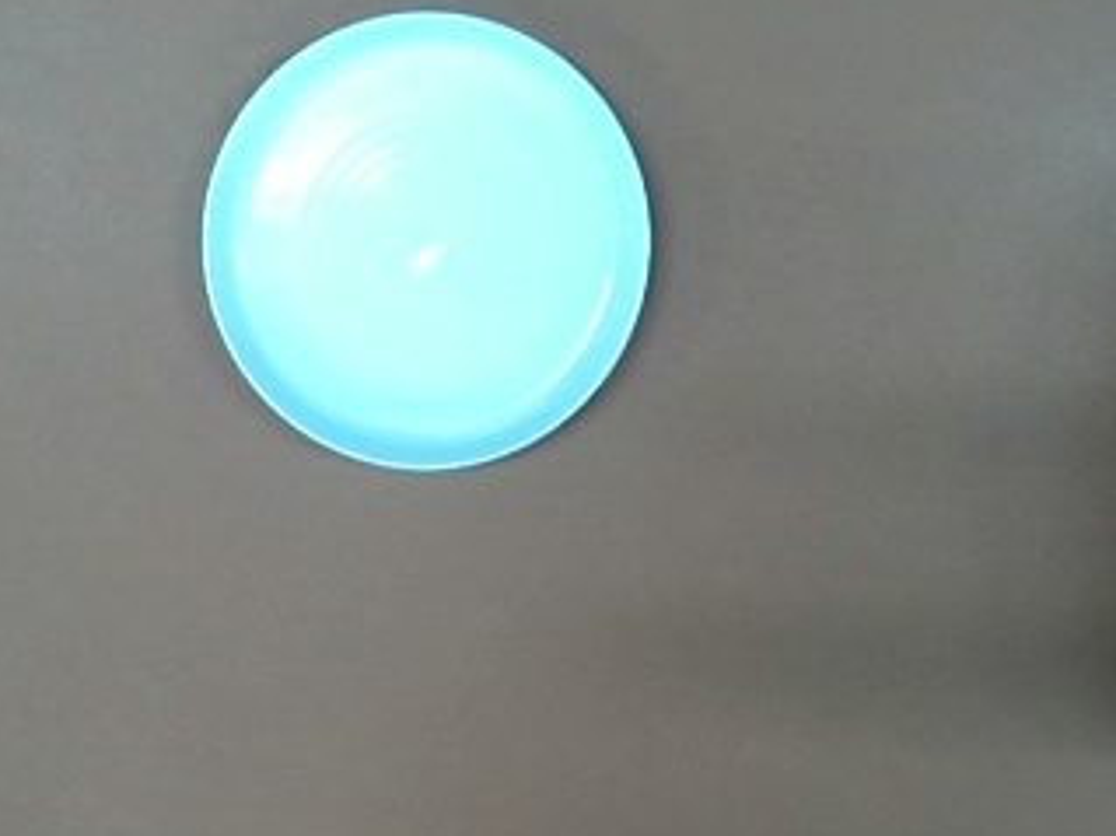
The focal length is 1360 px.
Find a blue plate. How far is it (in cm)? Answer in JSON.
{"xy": [425, 218], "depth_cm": 56.7}
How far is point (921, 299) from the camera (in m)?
0.565
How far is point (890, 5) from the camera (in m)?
0.542
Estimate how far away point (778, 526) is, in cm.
58.9
